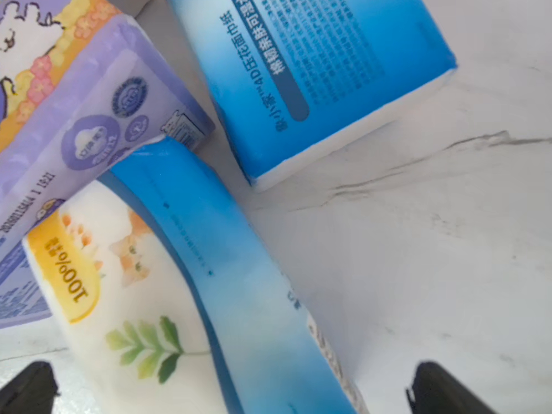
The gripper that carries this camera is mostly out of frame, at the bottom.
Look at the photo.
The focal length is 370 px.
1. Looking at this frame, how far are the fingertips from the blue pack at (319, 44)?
Distance is 0.11 meters.
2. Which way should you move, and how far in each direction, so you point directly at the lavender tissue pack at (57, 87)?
0.06 meters to the left and 0.06 meters up.
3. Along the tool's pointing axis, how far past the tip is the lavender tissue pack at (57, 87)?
0.05 meters along the approach axis.
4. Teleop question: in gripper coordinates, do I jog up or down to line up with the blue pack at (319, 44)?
You'd move up.
